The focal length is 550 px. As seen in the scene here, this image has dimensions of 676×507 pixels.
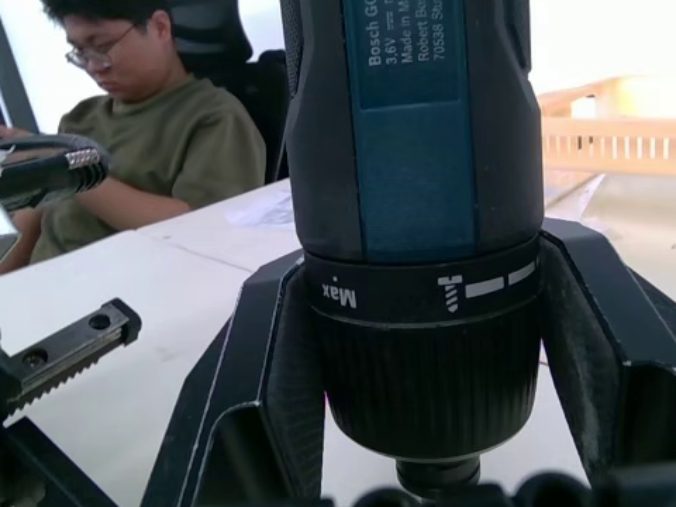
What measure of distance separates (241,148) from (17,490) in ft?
2.773

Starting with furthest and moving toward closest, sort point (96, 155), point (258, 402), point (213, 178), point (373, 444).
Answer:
point (213, 178)
point (96, 155)
point (373, 444)
point (258, 402)

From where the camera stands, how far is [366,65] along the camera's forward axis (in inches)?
2.66

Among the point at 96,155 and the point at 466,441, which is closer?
the point at 466,441

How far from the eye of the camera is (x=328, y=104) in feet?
0.231

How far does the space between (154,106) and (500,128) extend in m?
1.057

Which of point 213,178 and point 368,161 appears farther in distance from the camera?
point 213,178

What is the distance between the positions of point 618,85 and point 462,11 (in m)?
0.635

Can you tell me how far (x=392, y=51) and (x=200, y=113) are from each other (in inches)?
37.11

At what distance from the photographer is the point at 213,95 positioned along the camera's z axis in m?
0.995

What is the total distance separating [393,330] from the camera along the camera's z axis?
76mm

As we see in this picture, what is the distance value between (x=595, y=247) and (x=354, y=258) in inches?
1.33

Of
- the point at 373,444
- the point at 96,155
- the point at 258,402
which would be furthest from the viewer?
the point at 96,155

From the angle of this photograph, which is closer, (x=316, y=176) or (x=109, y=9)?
(x=316, y=176)

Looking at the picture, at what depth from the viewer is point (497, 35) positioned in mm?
66

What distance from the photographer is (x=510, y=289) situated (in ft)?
0.248

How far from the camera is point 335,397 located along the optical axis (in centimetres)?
8.7

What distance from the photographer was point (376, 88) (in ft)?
0.222

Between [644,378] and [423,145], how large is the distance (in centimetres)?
3.7

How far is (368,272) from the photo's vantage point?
74 millimetres

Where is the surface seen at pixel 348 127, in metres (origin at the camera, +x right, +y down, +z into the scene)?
(0.001, -0.016, 0.070)

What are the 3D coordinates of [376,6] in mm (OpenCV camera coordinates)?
(5, -30, 66)

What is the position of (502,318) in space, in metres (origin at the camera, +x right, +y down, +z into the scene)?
(0.023, 0.009, 0.076)
